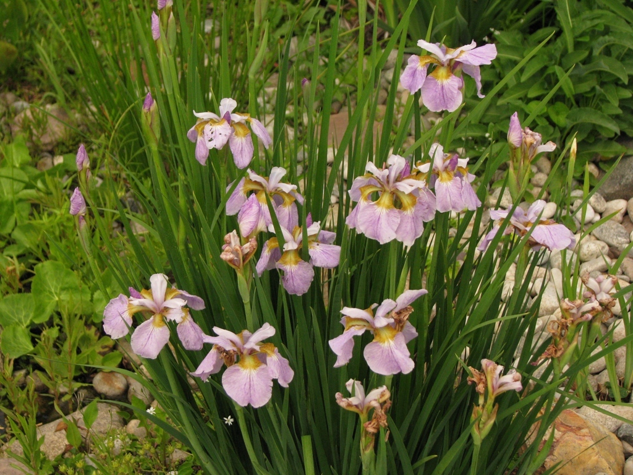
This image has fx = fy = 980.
depth from camera for the pink iris flower near column 248, row 365
Use cm. A rough figure will do.
=> 70 cm.
Distance to the gray stone near column 47, row 127 exceeds distance to the large rock near column 59, row 430 by how much (cm)? A rough figure will do.
=> 39 cm.
Guess how far the broad green leaf near column 57, row 290 is from the lens. Use cm. A rough figure will do.
=> 107 cm.
Of pixel column 597, row 260 and pixel column 507, row 21, which has the smaller depth?
=> Pixel column 597, row 260.
please estimate depth for pixel column 628, row 166
Use cm. A rough figure will do.
=> 127 cm.
What's the as-the-crow-flies distance from pixel column 507, row 21 to the pink iris flower near column 248, row 365 (cm)? A rough figure will do.
=> 87 cm.
distance the broad green leaf near column 57, row 290 and the large rock near column 59, row 430
Use cm. A rough figure will do.
=> 16 cm.
what depth is pixel column 589, row 53 at
Use cm. A rough figure will do.
=> 126 cm.
